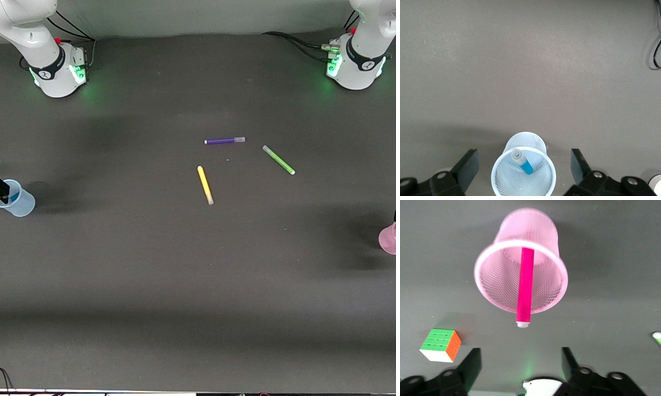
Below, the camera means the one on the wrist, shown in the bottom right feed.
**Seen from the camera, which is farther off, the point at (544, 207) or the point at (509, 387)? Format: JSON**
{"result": "point at (509, 387)"}

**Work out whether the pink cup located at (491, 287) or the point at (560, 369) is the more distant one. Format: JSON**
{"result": "point at (560, 369)"}

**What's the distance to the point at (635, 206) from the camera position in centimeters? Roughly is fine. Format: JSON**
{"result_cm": 19}

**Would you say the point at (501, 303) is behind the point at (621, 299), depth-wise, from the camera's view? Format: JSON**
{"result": false}

